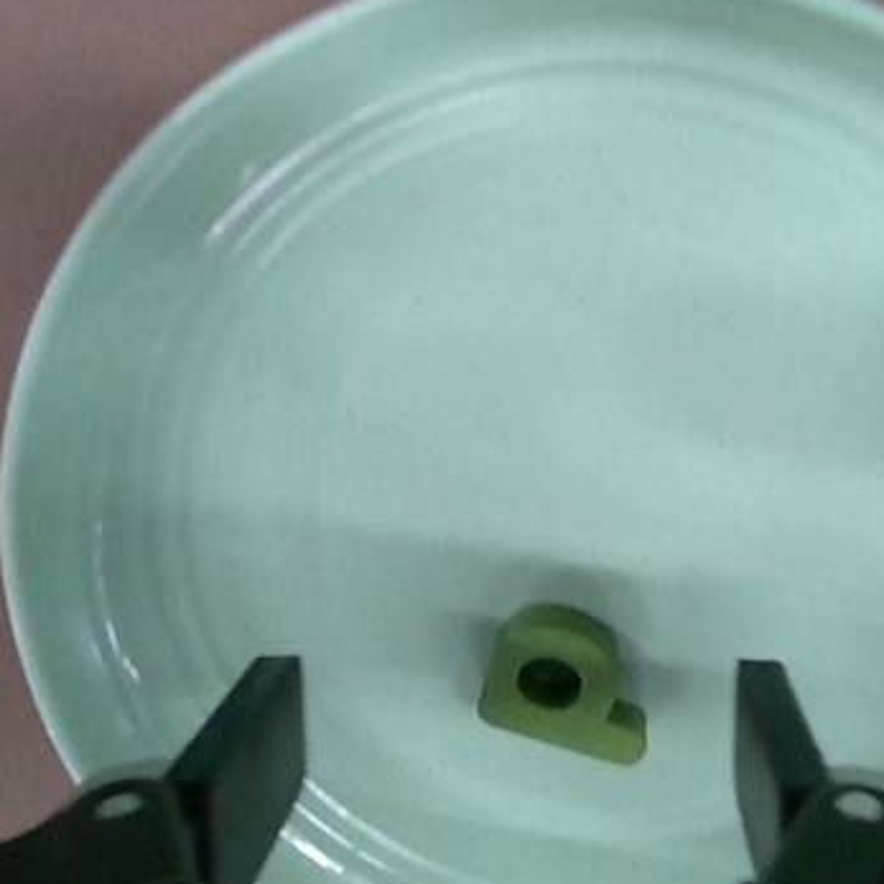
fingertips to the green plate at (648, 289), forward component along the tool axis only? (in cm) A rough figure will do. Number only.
1

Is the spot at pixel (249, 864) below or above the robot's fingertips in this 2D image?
below

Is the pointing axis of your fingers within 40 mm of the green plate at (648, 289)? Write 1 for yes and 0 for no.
0

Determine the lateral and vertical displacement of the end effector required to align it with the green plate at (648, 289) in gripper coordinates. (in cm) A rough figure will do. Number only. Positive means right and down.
[2, -7]

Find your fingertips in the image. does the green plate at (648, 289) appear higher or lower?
higher

